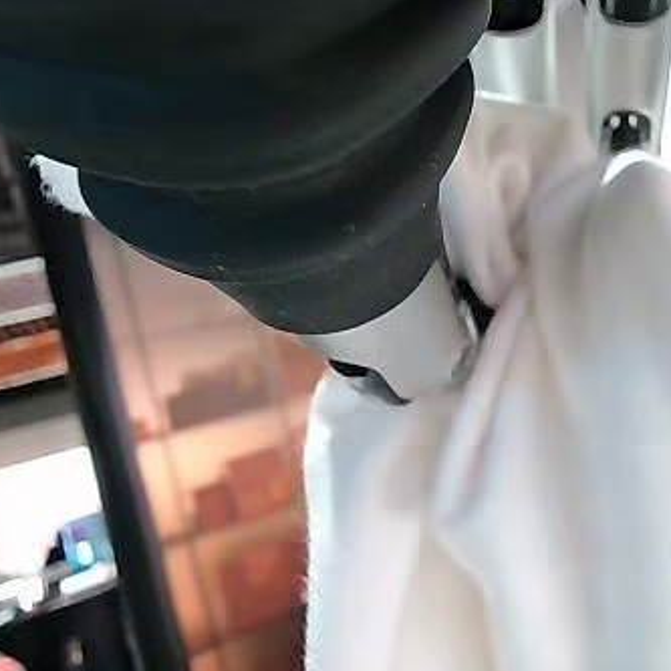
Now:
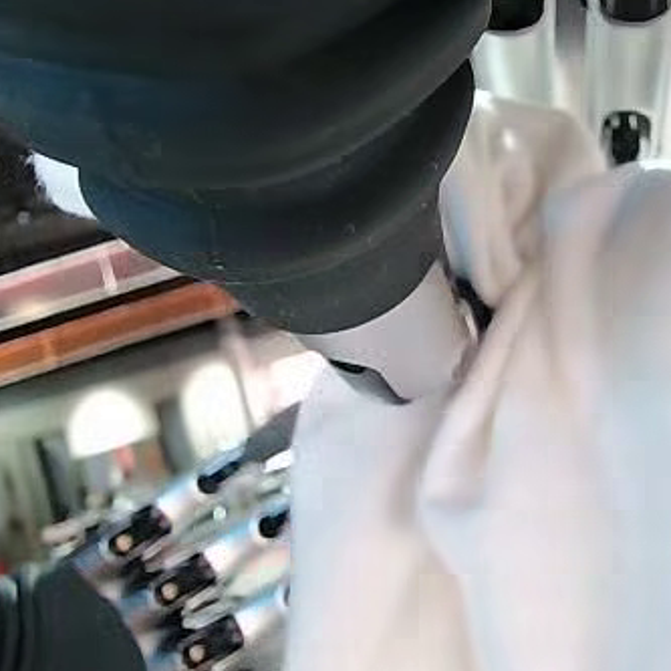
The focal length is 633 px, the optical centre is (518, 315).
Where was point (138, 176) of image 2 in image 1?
on the gripper
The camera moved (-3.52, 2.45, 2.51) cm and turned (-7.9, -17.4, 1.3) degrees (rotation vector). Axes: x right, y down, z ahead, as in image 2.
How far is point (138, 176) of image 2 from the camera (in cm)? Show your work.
Match in image 1: it moves with the camera, so can't triangulate
Estimated depth ≈ 5.2 cm
